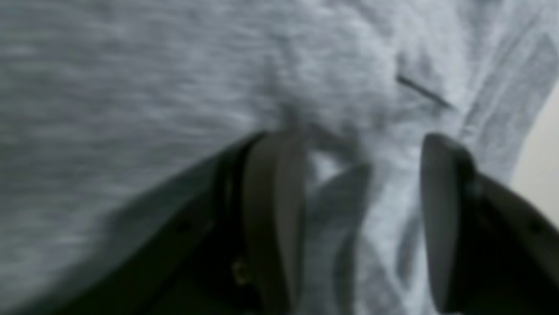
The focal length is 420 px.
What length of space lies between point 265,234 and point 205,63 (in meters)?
0.052

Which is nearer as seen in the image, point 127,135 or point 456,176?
point 456,176

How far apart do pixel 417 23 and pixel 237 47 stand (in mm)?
57

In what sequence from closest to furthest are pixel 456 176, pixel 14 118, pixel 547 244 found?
pixel 547 244 → pixel 456 176 → pixel 14 118

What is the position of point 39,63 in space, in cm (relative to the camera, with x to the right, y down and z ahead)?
(-5.2, -2.0, 10.7)

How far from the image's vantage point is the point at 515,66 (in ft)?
0.467

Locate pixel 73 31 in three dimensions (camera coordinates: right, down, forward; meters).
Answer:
(-0.045, -0.028, 0.108)

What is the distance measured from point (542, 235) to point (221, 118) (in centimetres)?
8.4

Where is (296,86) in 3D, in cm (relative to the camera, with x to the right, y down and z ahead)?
(0.5, -1.9, 11.9)

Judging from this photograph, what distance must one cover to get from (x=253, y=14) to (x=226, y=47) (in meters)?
0.011

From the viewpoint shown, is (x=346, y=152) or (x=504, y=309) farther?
(x=346, y=152)

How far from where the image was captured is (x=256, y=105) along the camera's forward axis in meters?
0.120

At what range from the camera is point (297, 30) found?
11.8cm

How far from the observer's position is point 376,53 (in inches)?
4.75

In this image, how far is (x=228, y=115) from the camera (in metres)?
0.119

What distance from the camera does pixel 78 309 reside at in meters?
0.066

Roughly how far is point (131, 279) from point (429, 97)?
9.8cm

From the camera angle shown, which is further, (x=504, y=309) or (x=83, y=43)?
(x=83, y=43)

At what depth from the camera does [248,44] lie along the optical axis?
117mm

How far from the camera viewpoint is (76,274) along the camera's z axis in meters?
0.110

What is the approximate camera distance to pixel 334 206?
4.55 inches

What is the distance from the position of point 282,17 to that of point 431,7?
51mm

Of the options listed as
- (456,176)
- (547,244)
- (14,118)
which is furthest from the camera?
(14,118)
